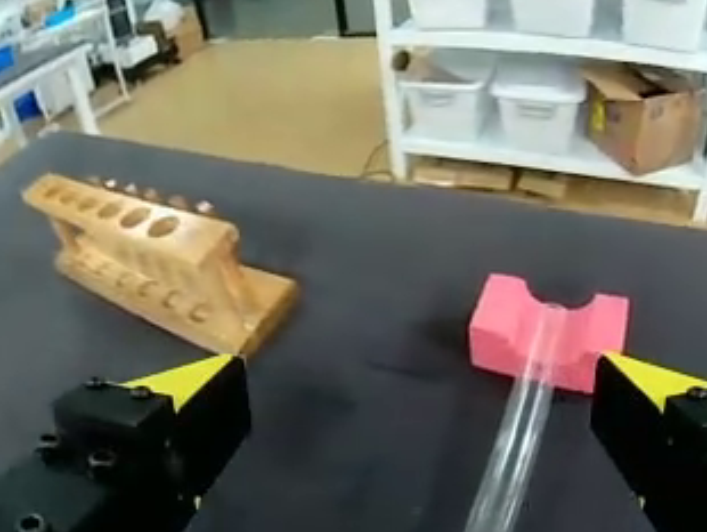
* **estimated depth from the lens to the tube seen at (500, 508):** 7.8 in
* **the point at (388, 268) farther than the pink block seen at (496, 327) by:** 4.1 in
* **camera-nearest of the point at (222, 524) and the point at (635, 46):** the point at (222, 524)
